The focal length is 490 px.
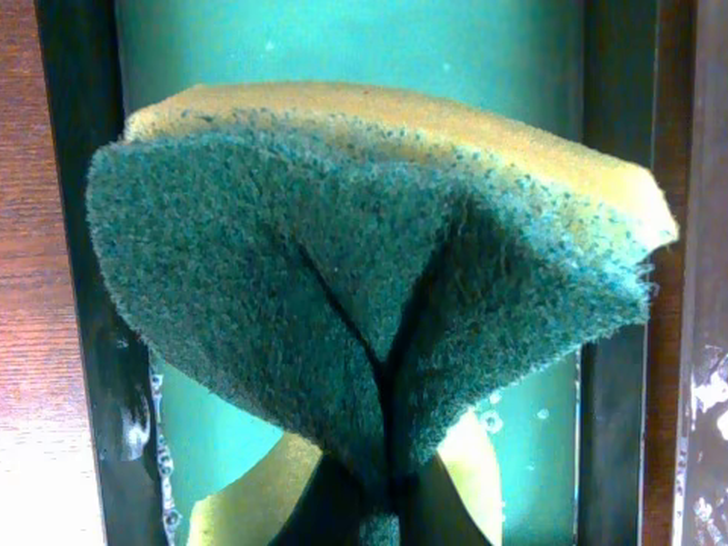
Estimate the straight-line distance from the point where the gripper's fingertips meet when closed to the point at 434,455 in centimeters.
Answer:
2.3

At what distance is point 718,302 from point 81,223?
247 millimetres

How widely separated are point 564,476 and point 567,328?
17.6 centimetres

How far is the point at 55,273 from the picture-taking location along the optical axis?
0.20 m

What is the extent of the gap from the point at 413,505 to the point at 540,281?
0.03 m

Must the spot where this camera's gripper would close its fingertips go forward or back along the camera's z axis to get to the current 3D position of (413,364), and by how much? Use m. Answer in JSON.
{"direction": "back", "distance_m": 0.027}

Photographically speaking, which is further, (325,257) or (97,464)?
(97,464)

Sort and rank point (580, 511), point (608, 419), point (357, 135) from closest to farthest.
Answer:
point (357, 135) → point (608, 419) → point (580, 511)

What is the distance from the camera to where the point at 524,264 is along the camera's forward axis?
2.33 inches

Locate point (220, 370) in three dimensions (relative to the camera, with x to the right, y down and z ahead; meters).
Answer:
(-0.021, 0.014, 0.073)

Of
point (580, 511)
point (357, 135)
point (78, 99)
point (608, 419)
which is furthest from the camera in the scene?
point (580, 511)

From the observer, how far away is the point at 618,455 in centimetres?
17.9

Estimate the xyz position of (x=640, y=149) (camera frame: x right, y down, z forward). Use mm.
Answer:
(92, -41, 158)

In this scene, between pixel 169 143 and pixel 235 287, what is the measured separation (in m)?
0.02

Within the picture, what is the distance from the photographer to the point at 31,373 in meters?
0.20

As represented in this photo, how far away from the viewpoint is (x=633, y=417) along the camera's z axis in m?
0.17

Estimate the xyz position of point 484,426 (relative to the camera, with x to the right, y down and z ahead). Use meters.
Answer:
(0.051, 0.065, 0.204)

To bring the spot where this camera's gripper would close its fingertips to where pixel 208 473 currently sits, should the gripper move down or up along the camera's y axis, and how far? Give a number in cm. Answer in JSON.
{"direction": "down", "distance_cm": 4.9}

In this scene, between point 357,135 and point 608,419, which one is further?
point 608,419

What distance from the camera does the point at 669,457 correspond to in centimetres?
20.8

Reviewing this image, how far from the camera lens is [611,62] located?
17.1cm

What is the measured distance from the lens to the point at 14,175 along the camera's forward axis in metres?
0.19

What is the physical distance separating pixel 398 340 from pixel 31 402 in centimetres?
19.8

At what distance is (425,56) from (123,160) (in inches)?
6.05

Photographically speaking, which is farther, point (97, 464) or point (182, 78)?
point (182, 78)

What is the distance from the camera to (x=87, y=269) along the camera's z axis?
159 mm

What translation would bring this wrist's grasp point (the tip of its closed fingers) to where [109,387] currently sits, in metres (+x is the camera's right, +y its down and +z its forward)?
(-0.089, 0.005, 0.073)
